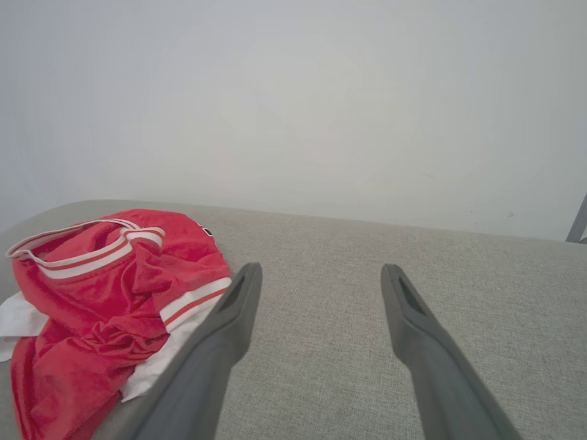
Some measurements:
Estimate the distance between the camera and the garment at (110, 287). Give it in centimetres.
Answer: Approximately 25.9 cm
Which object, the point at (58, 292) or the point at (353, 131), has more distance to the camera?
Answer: The point at (353, 131)
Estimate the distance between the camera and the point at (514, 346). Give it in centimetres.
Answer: Approximately 22.9 cm
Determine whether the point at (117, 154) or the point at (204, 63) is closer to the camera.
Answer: The point at (204, 63)
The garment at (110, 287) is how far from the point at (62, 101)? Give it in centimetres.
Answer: Approximately 65.6 cm
